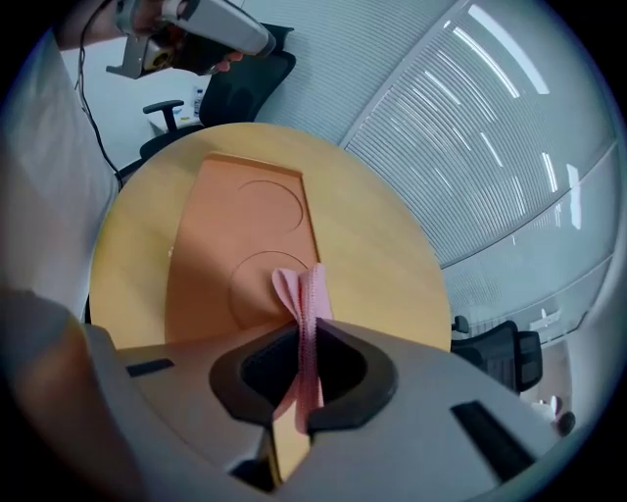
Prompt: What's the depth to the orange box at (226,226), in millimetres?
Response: 136 mm

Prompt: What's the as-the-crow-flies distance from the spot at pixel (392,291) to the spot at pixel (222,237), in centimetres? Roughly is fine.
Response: 35 cm

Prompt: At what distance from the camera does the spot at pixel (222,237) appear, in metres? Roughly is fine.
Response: 0.13 m

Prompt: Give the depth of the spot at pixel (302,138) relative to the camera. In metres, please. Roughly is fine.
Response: 0.48 m

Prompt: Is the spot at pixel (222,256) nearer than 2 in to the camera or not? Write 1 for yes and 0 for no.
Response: 0

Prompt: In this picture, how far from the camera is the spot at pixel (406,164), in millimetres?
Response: 657 mm

